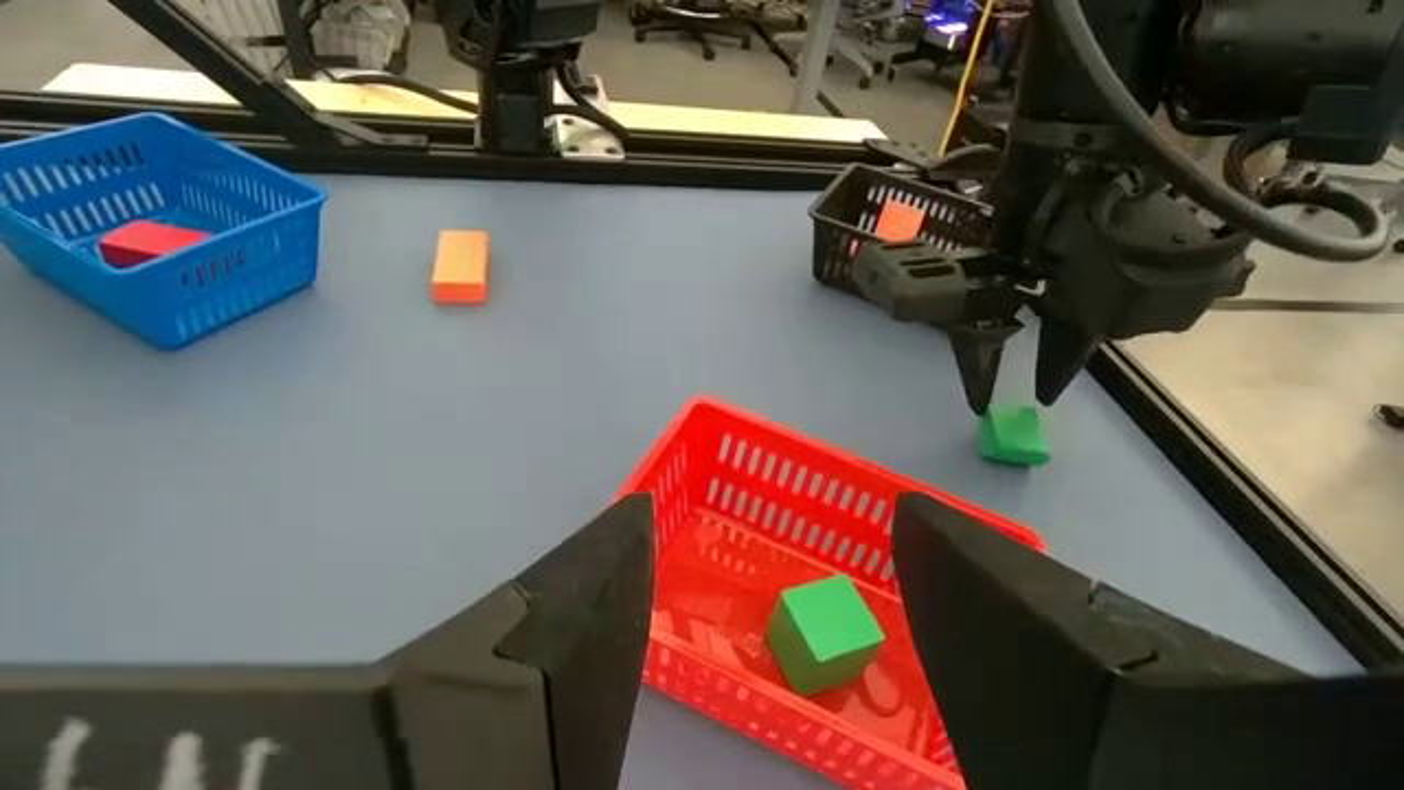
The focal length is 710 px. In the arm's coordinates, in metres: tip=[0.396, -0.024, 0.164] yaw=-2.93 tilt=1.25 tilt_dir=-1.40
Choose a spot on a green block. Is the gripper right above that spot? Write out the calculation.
Green block: pixel (825, 635)
Going straight down, the gripper lands: below the image
Gap right in the image: about 0.051 m
Gap up in the image: about 0.073 m
Image right, in the arm's axes = (cos(yaw), sin(yaw)) = (cos(-2.93), sin(-2.93)) = (-0.978, -0.210)
Image up, in the arm's axes = (-sin(yaw), cos(yaw)) = (0.210, -0.978)
Move = gap right * image right + gap up * image up = 0.051 * (-0.978, -0.210) + 0.073 * (0.210, -0.978) = (-0.035, -0.082) m
Target = tip + move = (0.396, -0.024) + (-0.035, -0.082) = (0.361, -0.106) m
Length of the move = sqrt((-0.035)^2 + (-0.082)^2) = 0.089 m
Lined up (within 0.02 m)? 0.089 >= 0.02, so no
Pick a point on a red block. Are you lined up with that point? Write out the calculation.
Red block: pixel (143, 240)
Going straight down, the gripper lands: below the image
Gap right in the image: about -0.309 m
Gap up in the image: about 0.284 m
Image right, in the arm's axes = (cos(yaw), sin(yaw)) = (cos(-2.93), sin(-2.93)) = (-0.978, -0.210)
Image up, in the arm's axes = (-sin(yaw), cos(yaw)) = (0.210, -0.978)
Move = gap right * image right + gap up * image up = -0.309 * (-0.978, -0.210) + 0.284 * (0.210, -0.978) = (0.362, -0.213) m
Target = tip + move = (0.396, -0.024) + (0.362, -0.213) = (0.758, -0.237) m
Length of the move = sqrt(0.362^2 + (-0.213)^2) = 0.420 m
Lined up (within 0.02 m)? 0.420 >= 0.02, so no
